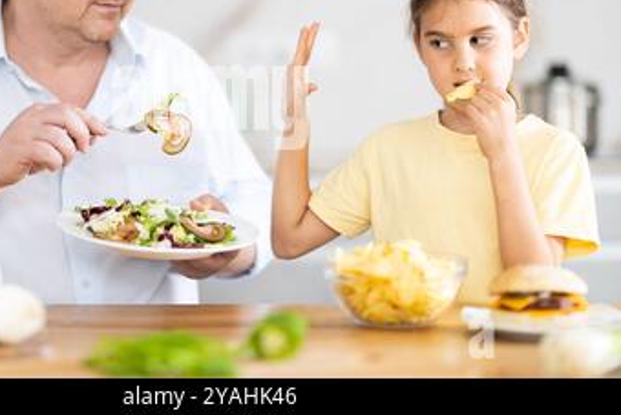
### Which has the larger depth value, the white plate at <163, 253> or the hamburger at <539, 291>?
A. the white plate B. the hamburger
A. the white plate

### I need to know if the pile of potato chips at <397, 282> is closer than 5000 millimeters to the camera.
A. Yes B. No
A. Yes

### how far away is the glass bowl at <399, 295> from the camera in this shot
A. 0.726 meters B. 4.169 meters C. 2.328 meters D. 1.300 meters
C. 2.328 meters

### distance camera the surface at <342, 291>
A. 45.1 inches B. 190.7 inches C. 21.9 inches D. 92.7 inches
D. 92.7 inches

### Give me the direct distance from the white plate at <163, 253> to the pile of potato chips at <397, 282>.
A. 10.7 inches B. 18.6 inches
B. 18.6 inches

